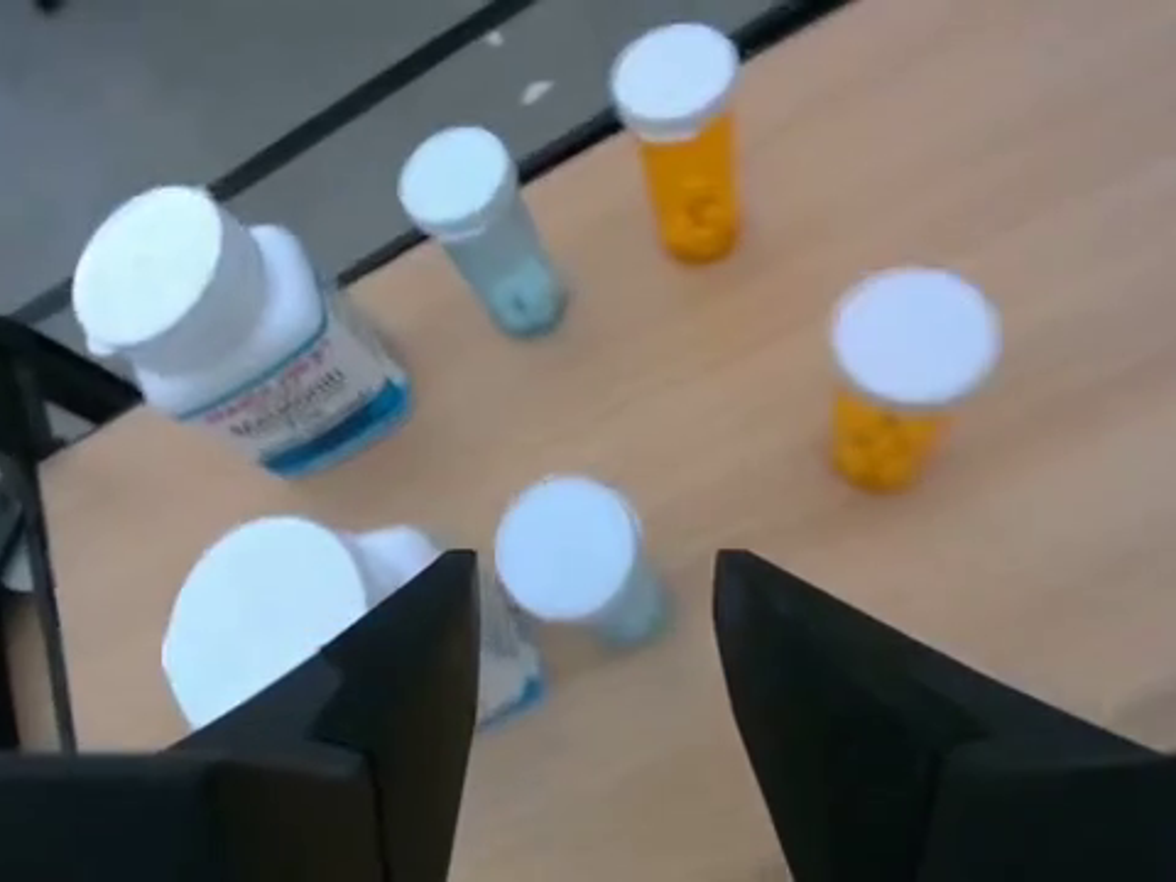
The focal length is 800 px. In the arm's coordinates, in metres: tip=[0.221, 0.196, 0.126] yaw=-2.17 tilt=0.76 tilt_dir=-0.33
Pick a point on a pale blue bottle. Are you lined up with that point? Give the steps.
Pale blue bottle: at (574, 562)
Where the gripper would land if it went straight down: (655, 661)
Offset right in the picture ≈ -0.008 m
Offset up in the picture ≈ 0.012 m
Picture right, in the arm's axes = (cos(yaw), sin(yaw)) = (cos(-2.17), sin(-2.17)) = (-0.564, -0.826)
Picture up, in the arm's axes = (-sin(yaw), cos(yaw)) = (0.826, -0.564)
Move = offset right × picture right + offset up × picture up = -0.008 × (-0.564, -0.826) + 0.012 × (0.826, -0.564) = (0.014, 0.000) m
Goal = tip + move = (0.221, 0.196) + (0.014, 0.000) = (0.235, 0.196) m
Length of the move = √(0.014² + 0.000²) = 0.014 m
Lined up (within 0.02 m)? 0.014 < 0.02, so yes
